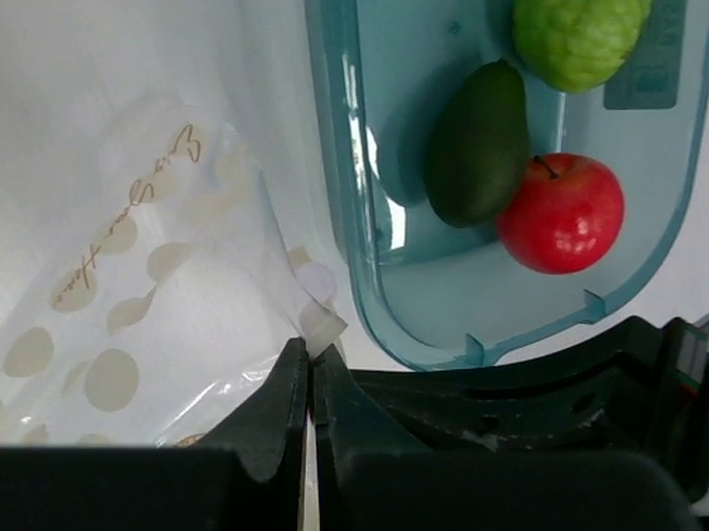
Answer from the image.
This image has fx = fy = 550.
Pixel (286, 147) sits 12.4 inches from the camera.
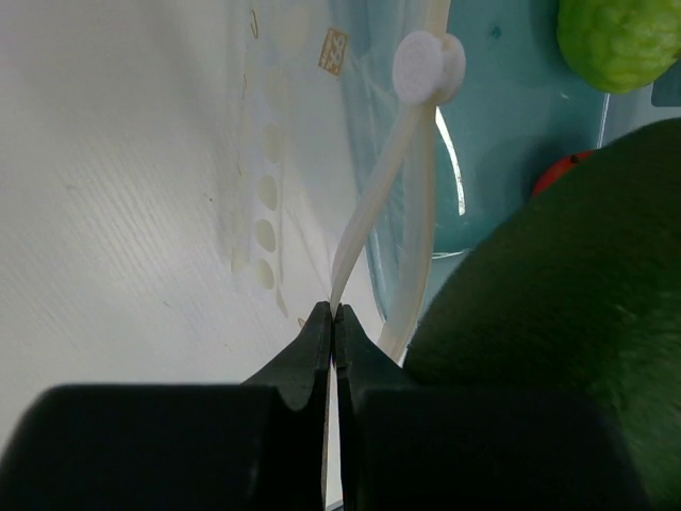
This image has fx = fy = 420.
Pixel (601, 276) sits 2.4 inches from the camera.
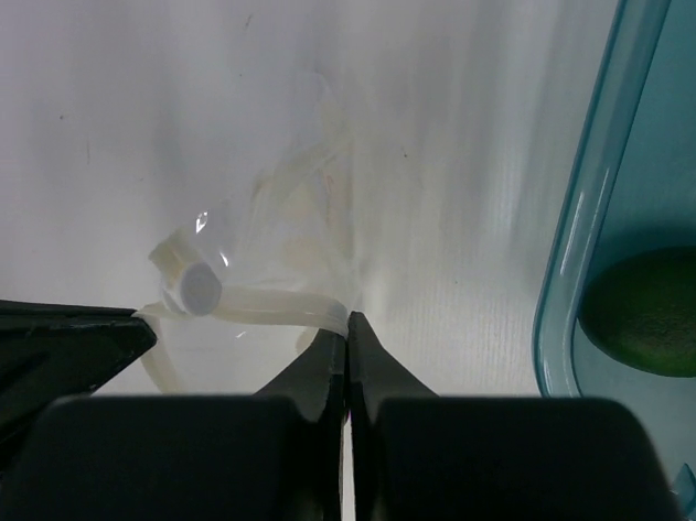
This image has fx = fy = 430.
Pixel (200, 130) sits 11.1 inches from the camera.
